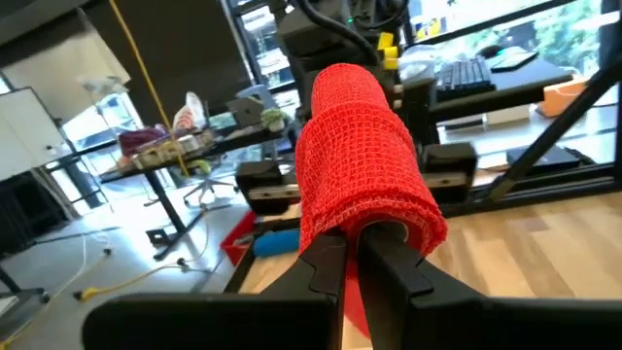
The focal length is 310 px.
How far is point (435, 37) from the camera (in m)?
2.994
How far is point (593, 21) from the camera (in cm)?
251.6
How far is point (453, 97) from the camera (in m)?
0.908
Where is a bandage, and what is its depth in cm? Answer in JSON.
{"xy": [362, 180], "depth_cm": 10.3}
